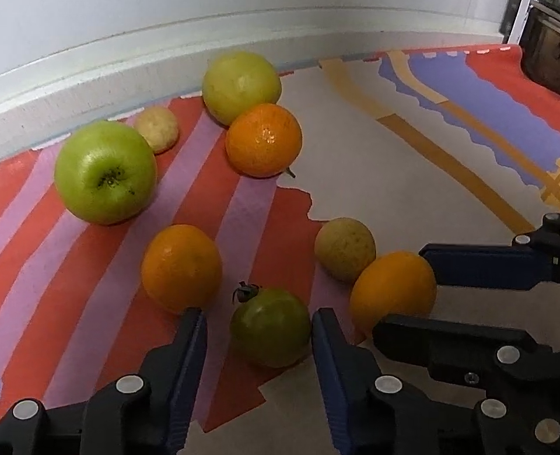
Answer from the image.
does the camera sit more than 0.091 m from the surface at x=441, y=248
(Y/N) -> Y
